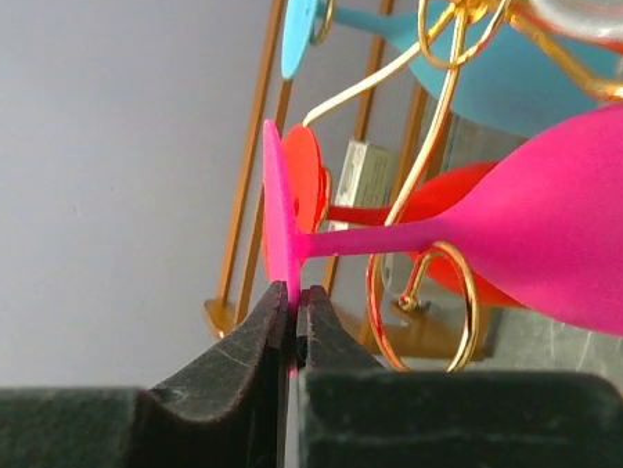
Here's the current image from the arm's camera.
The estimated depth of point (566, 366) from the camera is 50.5 cm.
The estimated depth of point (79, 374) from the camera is 68.1 cm.
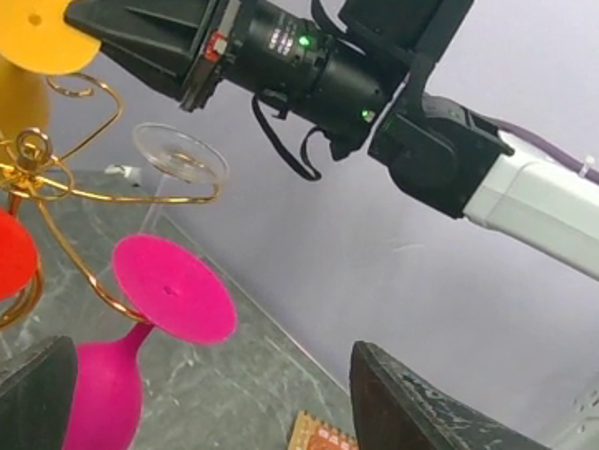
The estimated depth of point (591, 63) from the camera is 79.0 cm.
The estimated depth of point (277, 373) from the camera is 86.6 cm.
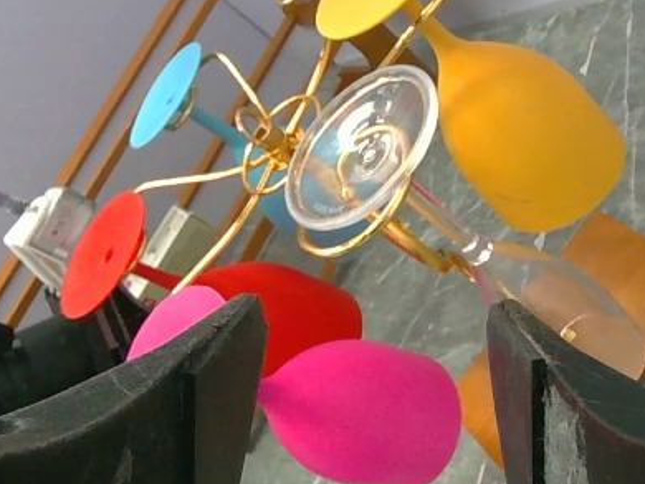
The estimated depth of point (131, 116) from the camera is 65.4 cm.
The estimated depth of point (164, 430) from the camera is 9.4 cm.
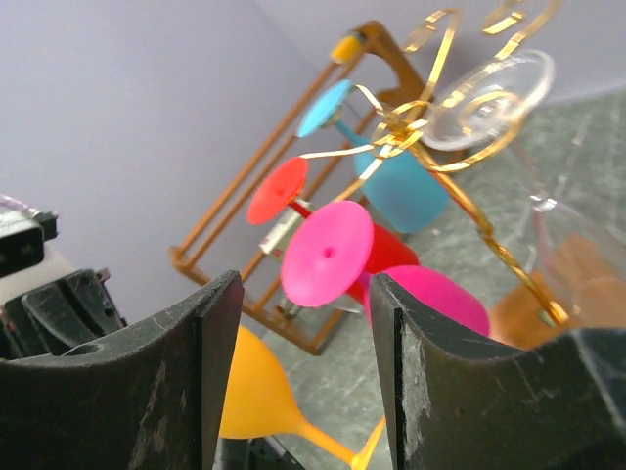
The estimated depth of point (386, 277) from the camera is 13.9 cm.
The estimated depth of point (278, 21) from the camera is 85.1 cm.
